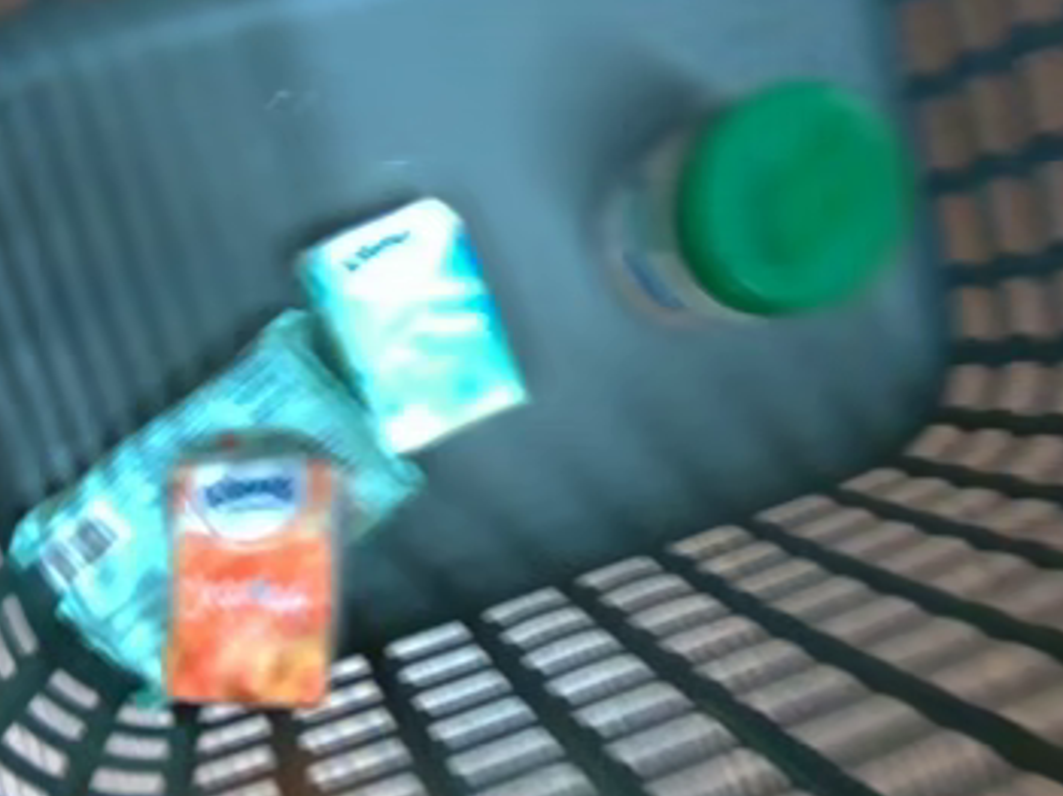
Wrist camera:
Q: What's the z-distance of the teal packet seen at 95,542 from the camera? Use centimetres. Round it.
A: 32 centimetres, roughly.
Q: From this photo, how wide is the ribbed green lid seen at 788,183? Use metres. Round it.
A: Around 0.07 metres across.
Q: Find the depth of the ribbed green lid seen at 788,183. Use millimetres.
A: I'd estimate 286 millimetres.
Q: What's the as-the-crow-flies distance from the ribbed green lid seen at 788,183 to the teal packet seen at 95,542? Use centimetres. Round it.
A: 24 centimetres or so.
